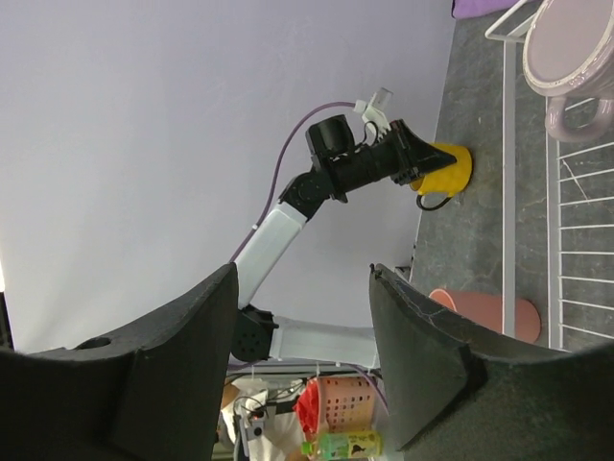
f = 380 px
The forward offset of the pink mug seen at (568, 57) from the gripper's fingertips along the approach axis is 22.3 cm.
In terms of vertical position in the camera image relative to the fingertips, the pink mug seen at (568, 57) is further up.
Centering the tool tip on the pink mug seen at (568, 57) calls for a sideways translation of 21.9 cm right.
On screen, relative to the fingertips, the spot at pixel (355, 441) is lower.
